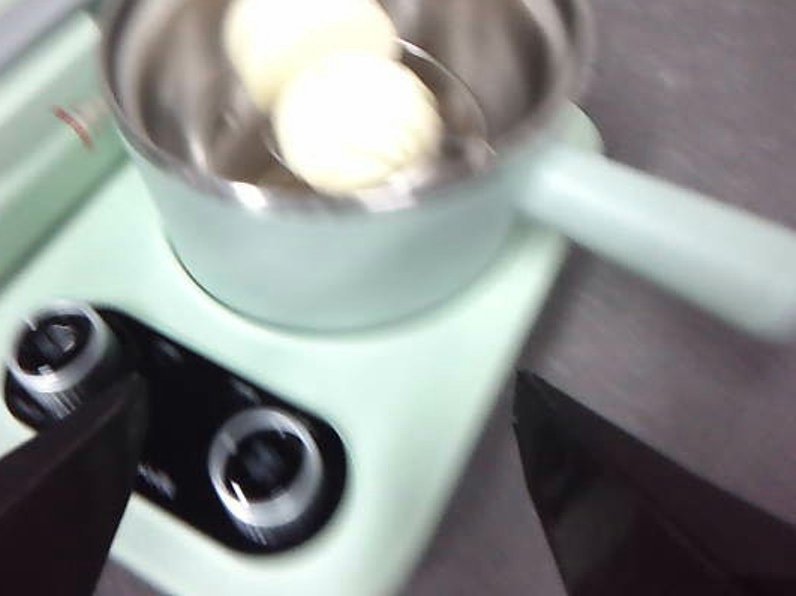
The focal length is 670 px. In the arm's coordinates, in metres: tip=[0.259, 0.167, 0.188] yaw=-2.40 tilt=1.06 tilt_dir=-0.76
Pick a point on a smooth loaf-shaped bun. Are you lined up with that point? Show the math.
Smooth loaf-shaped bun: at (297, 12)
Going straight down, the gripper lands at: (367, 554)
Gap right in the image ≈ -0.017 m
Gap up in the image ≈ 0.163 m
Image right, in the arm's axes = (cos(yaw), sin(yaw)) = (cos(-2.40), sin(-2.40)) = (-0.737, -0.675)
Image up, in the arm's axes = (-sin(yaw), cos(yaw)) = (0.675, -0.737)
Move = gap right × image right + gap up × image up = -0.017 × (-0.737, -0.675) + 0.163 × (0.675, -0.737) = (0.123, -0.109) m
Target = tip + move = (0.259, 0.167) + (0.123, -0.109) = (0.382, 0.058) m
Distance to move = √(0.123² + (-0.109)²) = 0.164 m
Lined up (within 0.02 m)? 0.164 ≥ 0.02, so no
